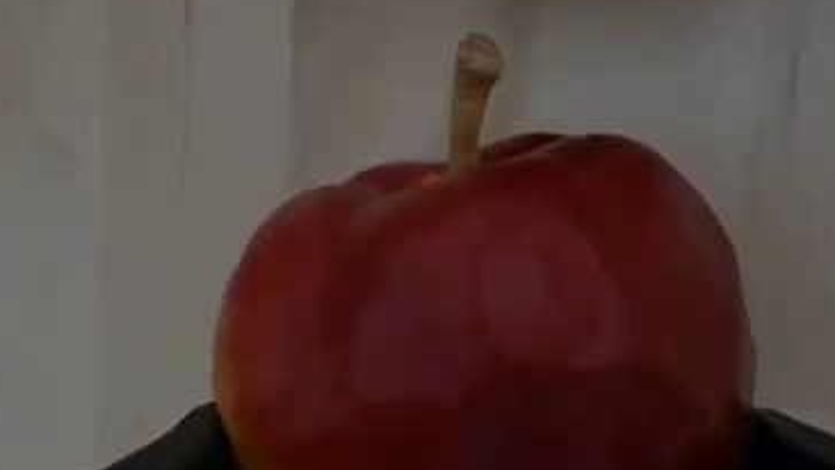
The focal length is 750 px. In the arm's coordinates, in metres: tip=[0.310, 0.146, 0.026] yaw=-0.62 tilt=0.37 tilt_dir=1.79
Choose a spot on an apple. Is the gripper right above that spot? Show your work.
Apple: pixel (477, 375)
Going straight down, the gripper lands at: (502, 439)
Offset right in the image ≈ 0.003 m
Offset up in the image ≈ 0.015 m
Image right, in the arm's axes = (cos(yaw), sin(yaw)) = (cos(-0.62), sin(-0.62)) = (0.814, -0.581)
Image up, in the arm's axes = (-sin(yaw), cos(yaw)) = (0.581, 0.814)
Move = offset right × image right + offset up × image up = 0.003 × (0.814, -0.581) + 0.015 × (0.581, 0.814) = (0.011, 0.010) m
Goal = tip + move = (0.310, 0.146) + (0.011, 0.010) = (0.321, 0.156) m
Length of the move = √(0.011² + 0.010²) = 0.015 m
Lined up (within 0.02 m)? 0.015 < 0.02, so yes
